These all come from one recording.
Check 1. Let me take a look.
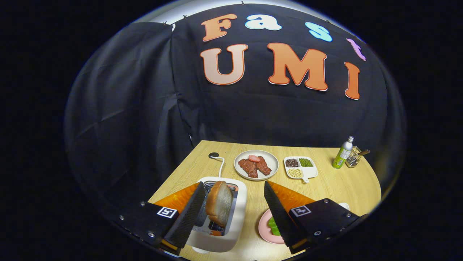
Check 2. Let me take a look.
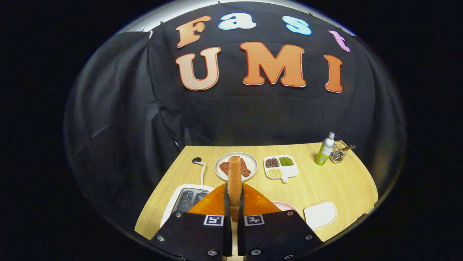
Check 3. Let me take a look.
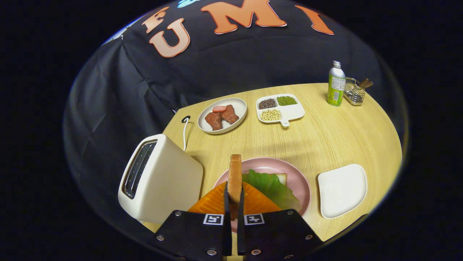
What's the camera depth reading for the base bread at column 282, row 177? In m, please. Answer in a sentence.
The photo places the base bread at column 282, row 177 at a depth of 0.218 m.
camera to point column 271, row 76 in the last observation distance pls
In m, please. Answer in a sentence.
Along the camera's viewing axis, point column 271, row 76 in the last observation is 0.565 m out.
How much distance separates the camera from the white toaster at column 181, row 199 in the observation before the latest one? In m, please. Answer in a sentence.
Looking through the camera, the white toaster at column 181, row 199 in the observation before the latest one is about 0.238 m away.
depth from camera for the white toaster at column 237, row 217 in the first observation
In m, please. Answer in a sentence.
The distance between the camera and the white toaster at column 237, row 217 in the first observation comes out to 0.159 m.
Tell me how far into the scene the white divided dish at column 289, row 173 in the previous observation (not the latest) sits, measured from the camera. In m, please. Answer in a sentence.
The camera sees the white divided dish at column 289, row 173 in the previous observation (not the latest) at a depth of 0.463 m.
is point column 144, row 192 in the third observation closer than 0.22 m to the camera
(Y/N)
Y.
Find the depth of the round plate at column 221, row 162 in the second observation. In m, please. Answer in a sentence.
Along the camera's viewing axis, the round plate at column 221, row 162 in the second observation is 0.561 m out.
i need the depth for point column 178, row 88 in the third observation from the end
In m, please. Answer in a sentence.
The camera depth at point column 178, row 88 in the third observation from the end is 0.722 m.
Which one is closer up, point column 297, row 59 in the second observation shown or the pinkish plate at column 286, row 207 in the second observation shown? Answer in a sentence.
The nearer to the camera, of point column 297, row 59 in the second observation shown and the pinkish plate at column 286, row 207 in the second observation shown, is the pinkish plate at column 286, row 207 in the second observation shown.
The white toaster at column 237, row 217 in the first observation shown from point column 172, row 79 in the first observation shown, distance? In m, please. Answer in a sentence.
The real-world distance between the white toaster at column 237, row 217 in the first observation shown and point column 172, row 79 in the first observation shown is approximately 0.920 m.
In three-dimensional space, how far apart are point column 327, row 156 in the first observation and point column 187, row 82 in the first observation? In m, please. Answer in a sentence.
The segment joining point column 327, row 156 in the first observation and point column 187, row 82 in the first observation has a length of 1.074 m.
